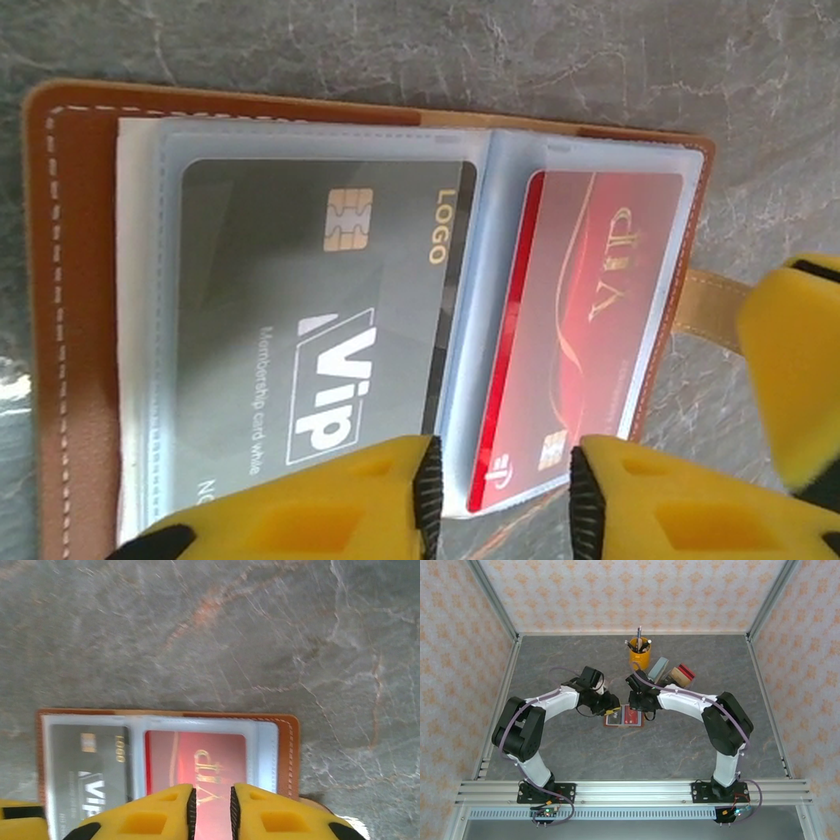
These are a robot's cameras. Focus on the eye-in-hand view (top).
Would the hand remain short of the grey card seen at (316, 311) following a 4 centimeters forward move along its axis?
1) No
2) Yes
1
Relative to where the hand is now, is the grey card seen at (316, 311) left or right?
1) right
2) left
2
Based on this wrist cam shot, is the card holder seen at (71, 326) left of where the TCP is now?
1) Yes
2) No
1
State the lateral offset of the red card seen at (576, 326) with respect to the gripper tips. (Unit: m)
right 0.017 meters
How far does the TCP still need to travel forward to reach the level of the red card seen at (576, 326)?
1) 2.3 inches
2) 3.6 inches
1
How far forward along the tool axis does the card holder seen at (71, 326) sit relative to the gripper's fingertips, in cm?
0.6 centimeters
